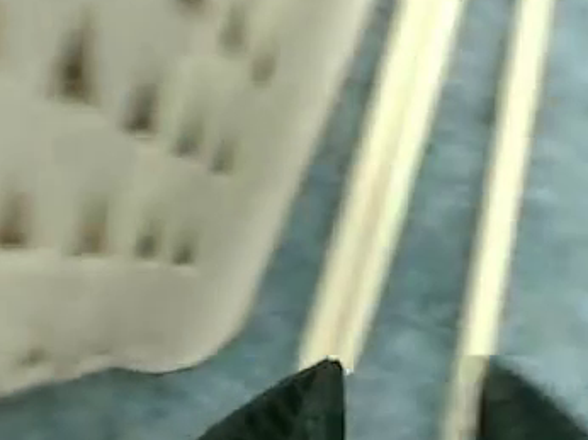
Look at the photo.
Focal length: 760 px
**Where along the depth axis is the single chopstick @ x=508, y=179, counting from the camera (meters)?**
The depth of the single chopstick @ x=508, y=179 is 0.149 m.

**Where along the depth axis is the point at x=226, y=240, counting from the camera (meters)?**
The depth of the point at x=226, y=240 is 0.152 m.

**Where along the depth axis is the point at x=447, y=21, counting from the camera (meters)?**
The depth of the point at x=447, y=21 is 0.156 m.

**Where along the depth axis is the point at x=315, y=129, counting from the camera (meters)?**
The depth of the point at x=315, y=129 is 0.160 m.

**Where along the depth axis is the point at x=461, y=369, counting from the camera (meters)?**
The depth of the point at x=461, y=369 is 0.147 m.

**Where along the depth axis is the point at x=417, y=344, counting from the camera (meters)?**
The depth of the point at x=417, y=344 is 0.149 m.

